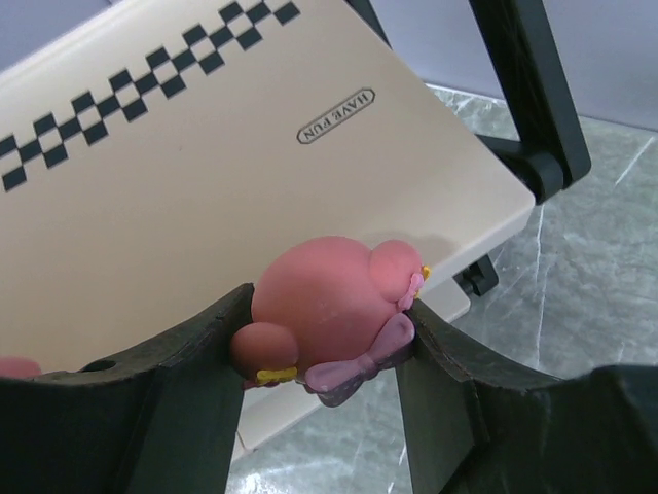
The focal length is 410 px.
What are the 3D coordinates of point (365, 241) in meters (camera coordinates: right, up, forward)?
(0.011, 0.001, 0.161)

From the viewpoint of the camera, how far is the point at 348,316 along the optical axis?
11.0 centimetres

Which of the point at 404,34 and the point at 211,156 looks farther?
the point at 404,34

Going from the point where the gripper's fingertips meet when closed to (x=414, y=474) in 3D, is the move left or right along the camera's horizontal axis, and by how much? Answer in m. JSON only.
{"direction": "right", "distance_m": 0.025}

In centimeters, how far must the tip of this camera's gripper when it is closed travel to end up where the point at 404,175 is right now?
6.1

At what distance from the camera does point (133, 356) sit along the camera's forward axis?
82 millimetres

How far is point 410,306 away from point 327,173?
0.080m

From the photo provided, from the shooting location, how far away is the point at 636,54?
0.340 metres

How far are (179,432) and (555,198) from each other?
40.3cm

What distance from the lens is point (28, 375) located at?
0.429ft

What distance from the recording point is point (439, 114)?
17.5 cm

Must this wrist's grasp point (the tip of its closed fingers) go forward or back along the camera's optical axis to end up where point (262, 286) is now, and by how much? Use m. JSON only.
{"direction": "back", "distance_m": 0.029}

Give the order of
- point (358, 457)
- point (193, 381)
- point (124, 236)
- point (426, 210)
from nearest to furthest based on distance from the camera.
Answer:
point (193, 381)
point (426, 210)
point (124, 236)
point (358, 457)

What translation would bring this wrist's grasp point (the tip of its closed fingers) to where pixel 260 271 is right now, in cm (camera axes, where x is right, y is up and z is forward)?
(-2.6, 0.8, 1.6)

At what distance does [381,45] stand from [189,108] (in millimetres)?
101

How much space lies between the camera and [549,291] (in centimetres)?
36.3

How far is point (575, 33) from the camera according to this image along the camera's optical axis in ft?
1.133

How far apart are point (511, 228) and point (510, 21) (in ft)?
0.251

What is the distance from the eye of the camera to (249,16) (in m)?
0.220

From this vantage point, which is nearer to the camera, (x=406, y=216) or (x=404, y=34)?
(x=406, y=216)

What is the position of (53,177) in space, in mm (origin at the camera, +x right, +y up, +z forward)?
(-146, 35, 206)

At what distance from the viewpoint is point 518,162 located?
6.60 inches

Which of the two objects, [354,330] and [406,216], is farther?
[406,216]

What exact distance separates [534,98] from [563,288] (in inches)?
10.14

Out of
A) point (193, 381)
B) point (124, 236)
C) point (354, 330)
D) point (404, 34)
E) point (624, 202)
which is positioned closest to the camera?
point (193, 381)

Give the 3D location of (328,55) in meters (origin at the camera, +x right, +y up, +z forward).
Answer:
(-0.004, 0.094, 0.200)

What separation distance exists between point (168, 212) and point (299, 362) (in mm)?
111
